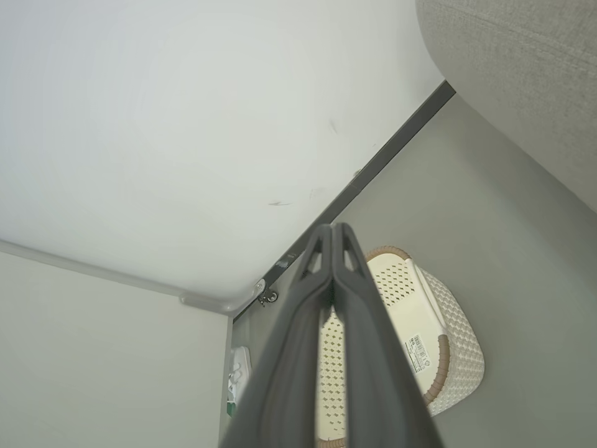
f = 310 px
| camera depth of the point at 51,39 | 51.3 cm |
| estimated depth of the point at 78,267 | 85.7 cm |
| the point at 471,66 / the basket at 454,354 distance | 30.1 cm |
